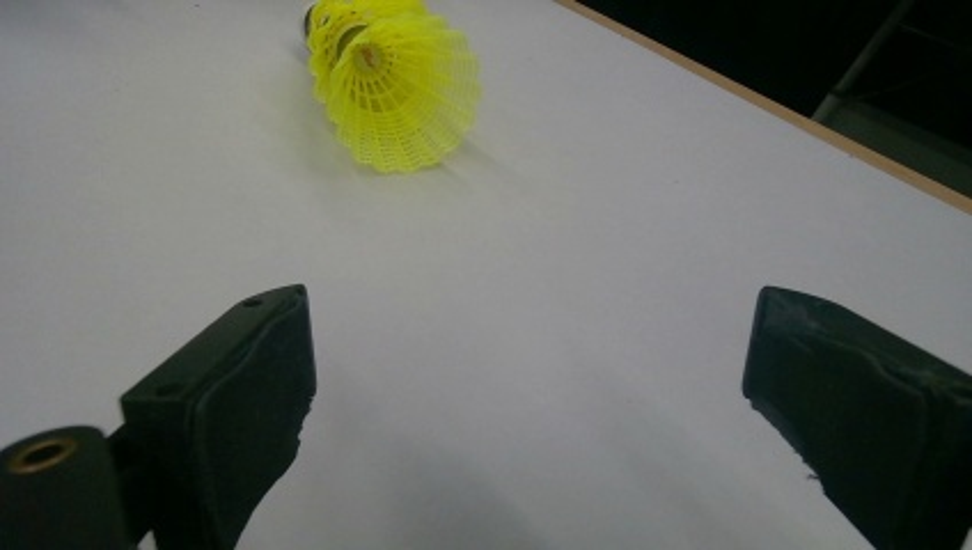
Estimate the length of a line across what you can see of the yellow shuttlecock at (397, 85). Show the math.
True span ≈ 7.0 cm
Opposite edges: (315, 85), (477, 85)
Span in pixels = 477 - 315 = 162 px
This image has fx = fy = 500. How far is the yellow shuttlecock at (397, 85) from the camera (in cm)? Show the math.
Distance = focal length · true span / span in pixels = 500 · 7.0 / 162 = 21.6 cm
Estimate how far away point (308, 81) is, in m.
0.26
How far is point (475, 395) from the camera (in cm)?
14.9
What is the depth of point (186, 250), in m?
0.16
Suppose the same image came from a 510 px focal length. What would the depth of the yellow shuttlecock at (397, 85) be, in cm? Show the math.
Distance = focal length · true span / span in pixels = 510 · 7.0 / 162 = 22.0 cm
